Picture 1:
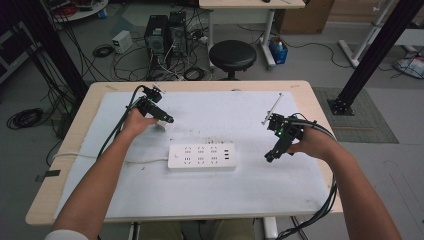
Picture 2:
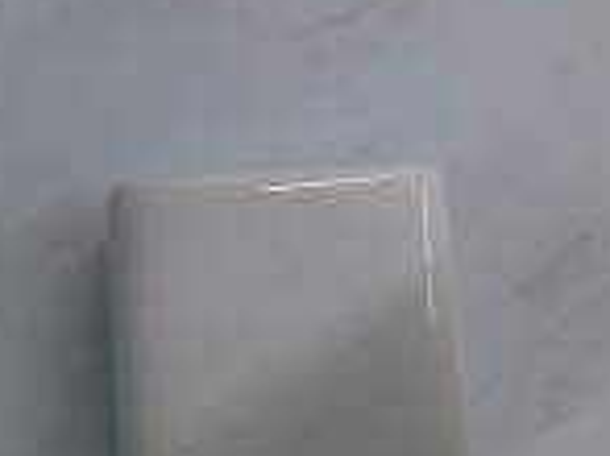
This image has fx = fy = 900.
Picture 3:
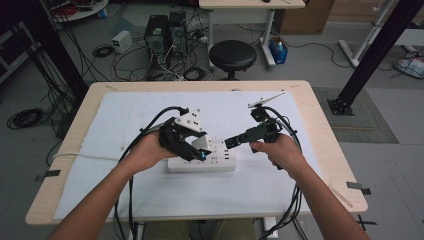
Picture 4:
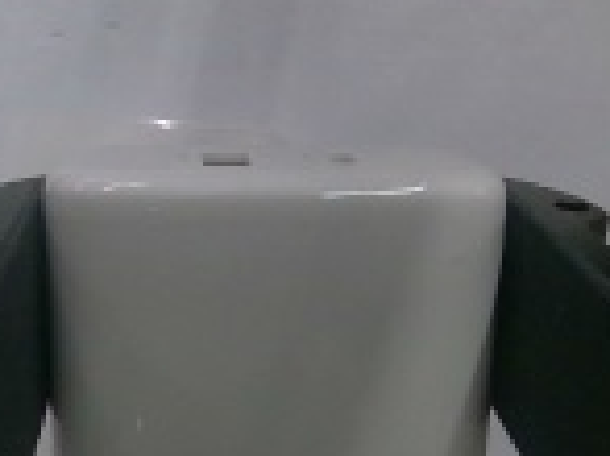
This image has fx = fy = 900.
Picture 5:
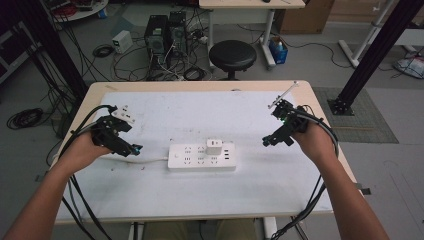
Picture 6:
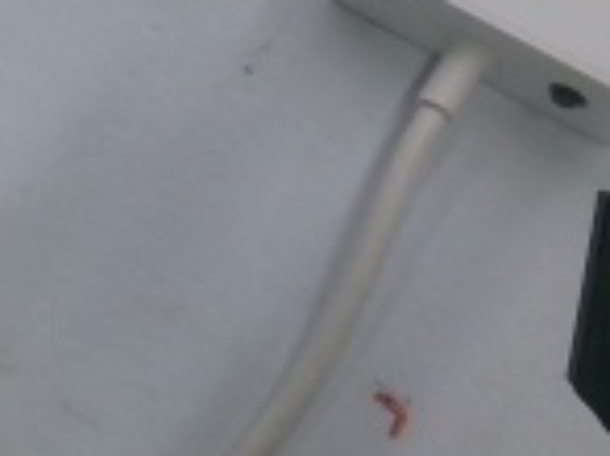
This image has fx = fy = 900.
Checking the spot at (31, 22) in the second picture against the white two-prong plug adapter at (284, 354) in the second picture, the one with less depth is the white two-prong plug adapter at (284, 354) in the second picture.
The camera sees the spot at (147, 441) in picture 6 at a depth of 216 millimetres.
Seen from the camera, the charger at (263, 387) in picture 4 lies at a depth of 94 millimetres.
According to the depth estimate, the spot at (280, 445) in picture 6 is 215 millimetres from the camera.
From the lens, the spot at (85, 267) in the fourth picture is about 90 millimetres away.
